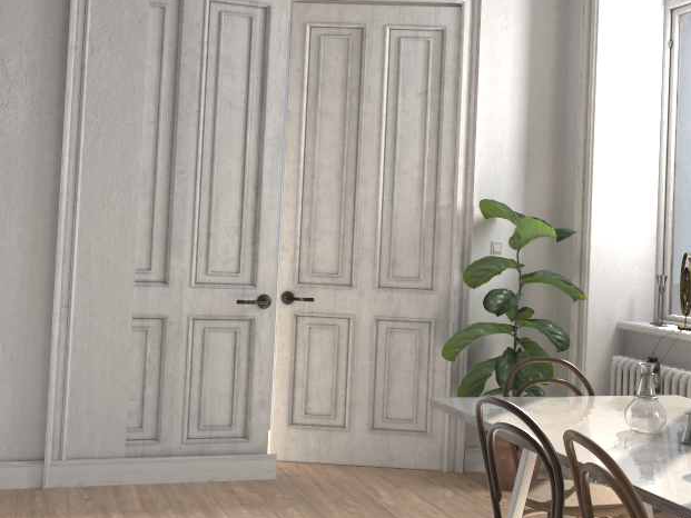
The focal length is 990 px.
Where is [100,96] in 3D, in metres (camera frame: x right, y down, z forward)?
(-1.31, -0.87, 5.26)

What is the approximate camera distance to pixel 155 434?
5.46 metres

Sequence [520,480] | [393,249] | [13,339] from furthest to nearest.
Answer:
[393,249] → [13,339] → [520,480]

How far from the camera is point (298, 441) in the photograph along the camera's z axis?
6.04 metres

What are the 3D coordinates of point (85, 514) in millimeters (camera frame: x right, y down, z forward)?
(-1234, 1208, 4788)

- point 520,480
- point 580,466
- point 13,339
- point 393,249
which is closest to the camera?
point 580,466

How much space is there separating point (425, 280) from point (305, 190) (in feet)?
3.00

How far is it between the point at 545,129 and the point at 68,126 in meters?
2.85

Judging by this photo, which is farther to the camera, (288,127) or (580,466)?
(288,127)

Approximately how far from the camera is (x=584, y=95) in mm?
5848

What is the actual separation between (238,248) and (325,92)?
116 cm

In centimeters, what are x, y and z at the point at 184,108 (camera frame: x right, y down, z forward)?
(-89, -83, 542)

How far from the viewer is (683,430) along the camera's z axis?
10.0 ft

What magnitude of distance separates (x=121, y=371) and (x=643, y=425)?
10.1 feet

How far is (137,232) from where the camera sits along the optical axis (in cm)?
539

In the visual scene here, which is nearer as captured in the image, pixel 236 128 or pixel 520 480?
pixel 520 480

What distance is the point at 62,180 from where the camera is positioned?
5187 mm

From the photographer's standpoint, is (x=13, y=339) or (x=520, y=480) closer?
(x=520, y=480)

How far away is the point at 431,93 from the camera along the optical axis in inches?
234

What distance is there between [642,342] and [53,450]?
10.9ft

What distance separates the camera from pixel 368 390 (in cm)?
599

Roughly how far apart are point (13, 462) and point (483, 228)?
294 cm

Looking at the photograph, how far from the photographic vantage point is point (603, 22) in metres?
5.78
